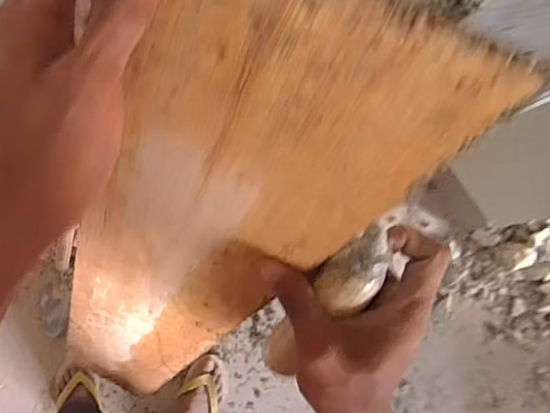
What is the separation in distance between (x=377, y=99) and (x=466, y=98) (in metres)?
0.027

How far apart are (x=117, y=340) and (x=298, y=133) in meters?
0.458

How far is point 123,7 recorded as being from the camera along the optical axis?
0.534 feet

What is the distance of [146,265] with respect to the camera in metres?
0.383

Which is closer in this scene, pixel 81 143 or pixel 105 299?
pixel 81 143

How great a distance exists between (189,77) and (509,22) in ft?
0.377

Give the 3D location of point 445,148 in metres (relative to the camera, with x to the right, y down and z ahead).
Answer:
(0.058, -0.021, 0.203)

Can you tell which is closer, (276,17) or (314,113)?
(276,17)

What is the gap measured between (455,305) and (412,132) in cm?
126.3

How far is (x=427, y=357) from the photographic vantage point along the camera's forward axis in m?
1.355

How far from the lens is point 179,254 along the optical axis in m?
0.349

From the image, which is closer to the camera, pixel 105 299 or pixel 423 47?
pixel 423 47

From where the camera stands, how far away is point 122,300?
469mm

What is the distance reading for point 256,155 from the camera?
240 millimetres

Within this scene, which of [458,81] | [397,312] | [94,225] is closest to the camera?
[458,81]

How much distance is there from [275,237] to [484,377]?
1262 mm

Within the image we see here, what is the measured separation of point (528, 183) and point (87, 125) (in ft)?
4.441

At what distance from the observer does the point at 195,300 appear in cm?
40.8

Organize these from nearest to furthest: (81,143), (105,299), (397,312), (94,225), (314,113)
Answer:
(81,143)
(314,113)
(397,312)
(94,225)
(105,299)

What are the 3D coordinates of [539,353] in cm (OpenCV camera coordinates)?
(61.7, 35.8, 141.7)

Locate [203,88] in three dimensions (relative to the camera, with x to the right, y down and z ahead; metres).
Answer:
(-0.031, -0.049, 0.214)

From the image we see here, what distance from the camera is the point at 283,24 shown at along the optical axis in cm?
17.9

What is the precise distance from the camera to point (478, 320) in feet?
4.587
